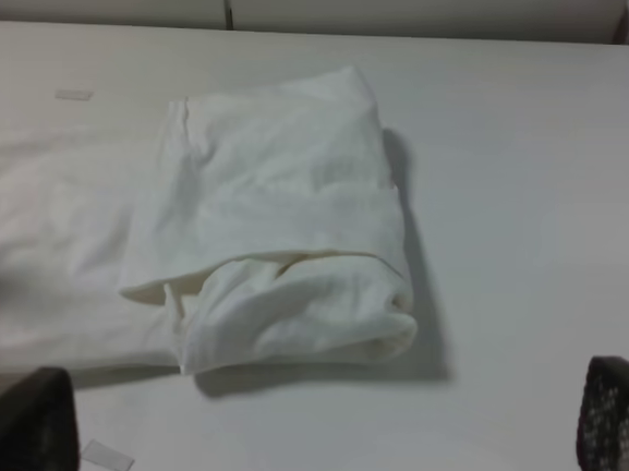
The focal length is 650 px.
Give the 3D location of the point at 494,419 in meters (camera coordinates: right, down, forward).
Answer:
(0.108, 0.111, 0.398)

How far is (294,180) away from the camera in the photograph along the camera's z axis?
52.3cm

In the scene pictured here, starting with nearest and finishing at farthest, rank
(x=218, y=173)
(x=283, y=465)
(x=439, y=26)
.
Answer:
1. (x=283, y=465)
2. (x=218, y=173)
3. (x=439, y=26)

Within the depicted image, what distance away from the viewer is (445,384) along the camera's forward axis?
41.5cm

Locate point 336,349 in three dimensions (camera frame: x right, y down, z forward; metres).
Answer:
(0.014, 0.075, 0.429)

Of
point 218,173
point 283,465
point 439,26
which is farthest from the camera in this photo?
point 439,26

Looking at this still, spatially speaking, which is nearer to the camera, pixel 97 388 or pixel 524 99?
pixel 97 388

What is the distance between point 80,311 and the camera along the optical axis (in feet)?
1.42

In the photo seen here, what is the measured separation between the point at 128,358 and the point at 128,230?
0.344ft

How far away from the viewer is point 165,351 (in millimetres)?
422

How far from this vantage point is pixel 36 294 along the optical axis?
43.9 centimetres

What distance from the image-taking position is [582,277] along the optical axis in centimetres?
47.0

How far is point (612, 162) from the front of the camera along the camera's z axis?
0.56 m

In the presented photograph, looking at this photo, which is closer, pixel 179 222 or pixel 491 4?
pixel 179 222

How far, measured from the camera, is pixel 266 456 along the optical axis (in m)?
0.39

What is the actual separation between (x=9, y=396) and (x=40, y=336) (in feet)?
1.12

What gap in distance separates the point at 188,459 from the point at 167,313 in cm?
9.5

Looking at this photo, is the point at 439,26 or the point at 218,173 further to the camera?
the point at 439,26

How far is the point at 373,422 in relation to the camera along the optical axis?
0.40m

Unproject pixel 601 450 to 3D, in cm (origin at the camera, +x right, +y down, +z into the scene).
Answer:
(4.9, 3.7, 11.5)

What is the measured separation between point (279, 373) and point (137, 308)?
10.5 centimetres

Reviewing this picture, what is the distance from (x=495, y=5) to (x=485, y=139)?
206mm

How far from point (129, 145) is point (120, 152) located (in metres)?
0.01
